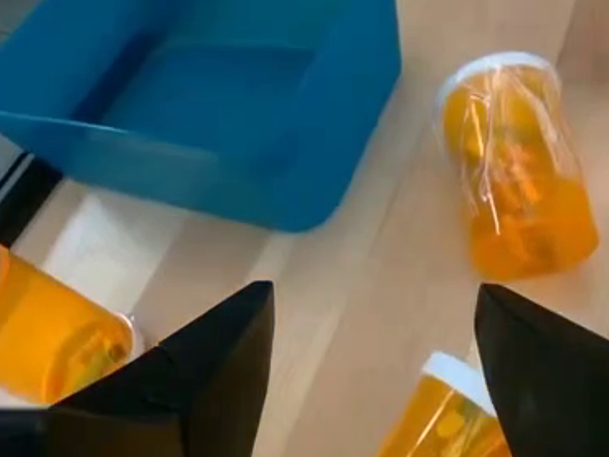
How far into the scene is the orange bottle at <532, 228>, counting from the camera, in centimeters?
16.3 cm, roughly.
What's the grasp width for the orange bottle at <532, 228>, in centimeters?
About 3.5 cm.
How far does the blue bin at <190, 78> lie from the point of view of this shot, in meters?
I'd say 0.311 m.
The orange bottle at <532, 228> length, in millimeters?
It measures roughly 76 mm.
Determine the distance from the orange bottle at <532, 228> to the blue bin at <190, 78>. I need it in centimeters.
22.2 cm
